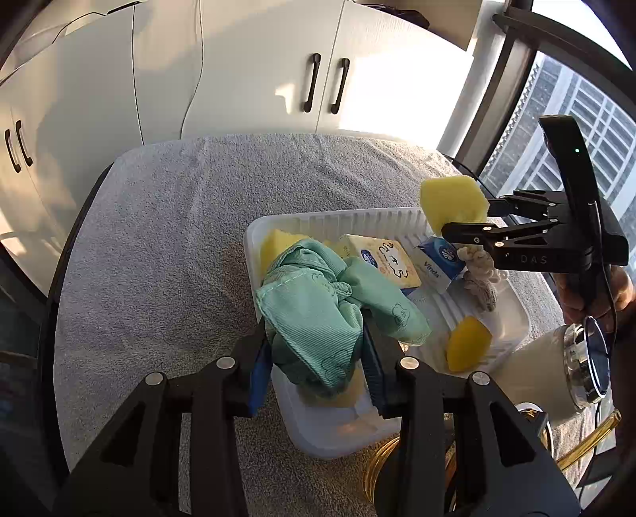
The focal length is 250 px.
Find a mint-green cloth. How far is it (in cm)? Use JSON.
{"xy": [312, 295], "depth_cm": 9.3}
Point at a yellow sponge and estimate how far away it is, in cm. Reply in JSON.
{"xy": [453, 198], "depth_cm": 20.1}
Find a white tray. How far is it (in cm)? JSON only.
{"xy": [314, 440], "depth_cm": 11.3}
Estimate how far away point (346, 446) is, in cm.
11.2
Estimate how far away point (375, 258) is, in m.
0.195
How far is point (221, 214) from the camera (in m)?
0.253
